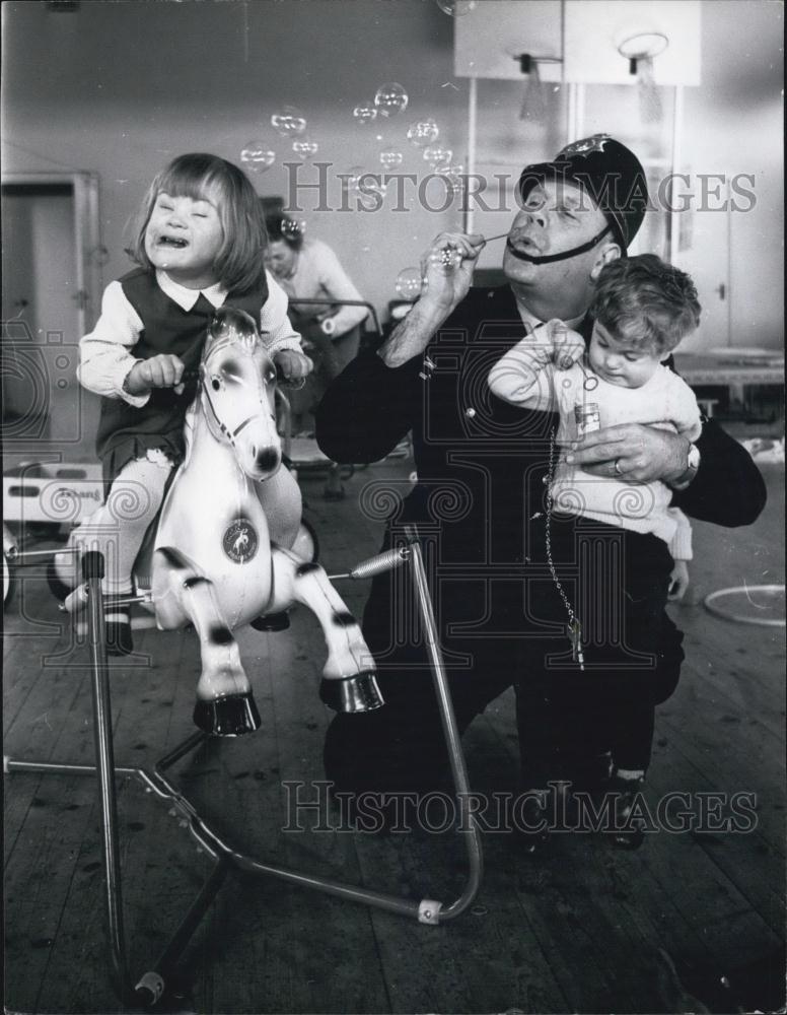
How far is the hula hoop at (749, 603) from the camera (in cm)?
249.0
